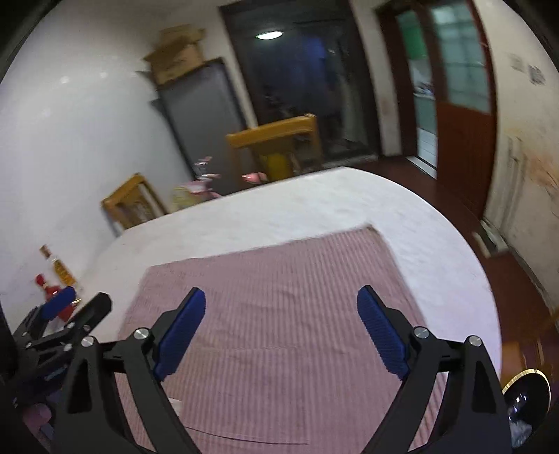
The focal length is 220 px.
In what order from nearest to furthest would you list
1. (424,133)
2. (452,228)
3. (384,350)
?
(384,350) < (452,228) < (424,133)

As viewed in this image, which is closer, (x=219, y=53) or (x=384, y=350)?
(x=384, y=350)

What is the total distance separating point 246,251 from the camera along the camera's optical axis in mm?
486

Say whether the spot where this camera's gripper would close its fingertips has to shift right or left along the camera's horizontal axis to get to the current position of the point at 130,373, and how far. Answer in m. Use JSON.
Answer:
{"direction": "left", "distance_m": 0.056}

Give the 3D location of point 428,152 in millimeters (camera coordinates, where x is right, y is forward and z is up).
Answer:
(2060, 2357, 1097)

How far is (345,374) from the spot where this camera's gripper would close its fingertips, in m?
0.192

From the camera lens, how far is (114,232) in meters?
0.913

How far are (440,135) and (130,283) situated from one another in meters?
2.469

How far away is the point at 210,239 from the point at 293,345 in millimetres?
387

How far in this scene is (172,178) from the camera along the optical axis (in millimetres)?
1579

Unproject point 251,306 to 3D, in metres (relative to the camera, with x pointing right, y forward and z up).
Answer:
(-0.054, 0.354, -0.131)

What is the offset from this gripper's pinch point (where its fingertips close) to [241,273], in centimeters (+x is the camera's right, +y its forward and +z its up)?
(-8.4, 29.8, -5.1)

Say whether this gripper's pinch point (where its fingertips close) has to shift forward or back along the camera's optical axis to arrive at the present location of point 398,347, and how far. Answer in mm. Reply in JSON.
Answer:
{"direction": "back", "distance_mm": 61}

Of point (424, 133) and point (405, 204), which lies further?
point (424, 133)

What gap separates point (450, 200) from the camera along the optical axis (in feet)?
5.020

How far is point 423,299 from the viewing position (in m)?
0.270

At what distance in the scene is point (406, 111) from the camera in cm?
206.7

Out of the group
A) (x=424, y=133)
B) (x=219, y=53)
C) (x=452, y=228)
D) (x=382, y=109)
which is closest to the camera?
(x=452, y=228)

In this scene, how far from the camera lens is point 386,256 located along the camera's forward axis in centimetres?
36.2

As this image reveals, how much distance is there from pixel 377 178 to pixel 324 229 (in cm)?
28.8

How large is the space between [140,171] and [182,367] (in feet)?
4.520

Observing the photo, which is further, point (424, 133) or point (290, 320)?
point (424, 133)

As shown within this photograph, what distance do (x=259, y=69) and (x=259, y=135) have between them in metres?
1.847

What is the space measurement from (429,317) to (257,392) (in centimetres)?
26.7

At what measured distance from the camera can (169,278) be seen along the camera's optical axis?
47.3 cm

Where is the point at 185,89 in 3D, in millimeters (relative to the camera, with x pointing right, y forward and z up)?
(-819, 1378, 1183)

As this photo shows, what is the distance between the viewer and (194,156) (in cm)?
174.5
